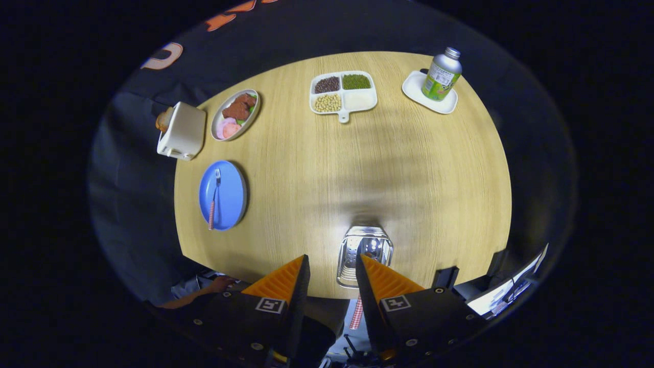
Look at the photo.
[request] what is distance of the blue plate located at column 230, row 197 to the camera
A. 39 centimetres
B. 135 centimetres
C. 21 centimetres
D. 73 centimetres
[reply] A.
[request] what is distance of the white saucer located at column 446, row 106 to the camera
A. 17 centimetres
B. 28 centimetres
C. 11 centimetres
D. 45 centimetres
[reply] B.
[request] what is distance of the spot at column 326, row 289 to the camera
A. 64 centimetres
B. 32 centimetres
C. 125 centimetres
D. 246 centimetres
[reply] B.
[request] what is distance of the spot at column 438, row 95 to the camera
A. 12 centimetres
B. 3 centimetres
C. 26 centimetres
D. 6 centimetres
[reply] C.
